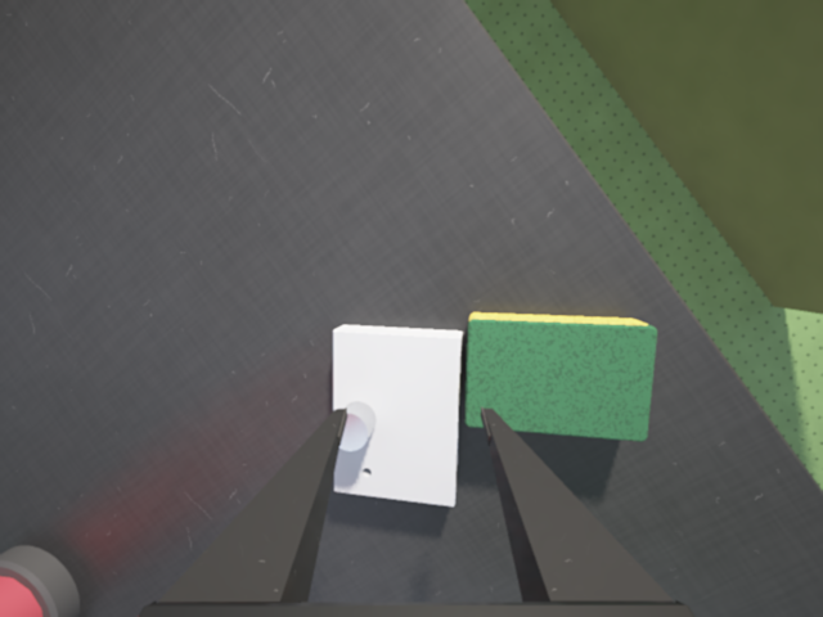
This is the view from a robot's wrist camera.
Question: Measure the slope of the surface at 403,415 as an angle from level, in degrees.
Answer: 0 deg

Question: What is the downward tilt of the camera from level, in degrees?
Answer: 78 deg

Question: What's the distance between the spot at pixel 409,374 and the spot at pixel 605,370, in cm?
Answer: 10.9 centimetres

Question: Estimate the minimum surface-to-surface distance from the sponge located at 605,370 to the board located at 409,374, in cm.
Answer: 0.4 centimetres

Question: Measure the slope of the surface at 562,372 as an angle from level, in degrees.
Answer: 0 deg

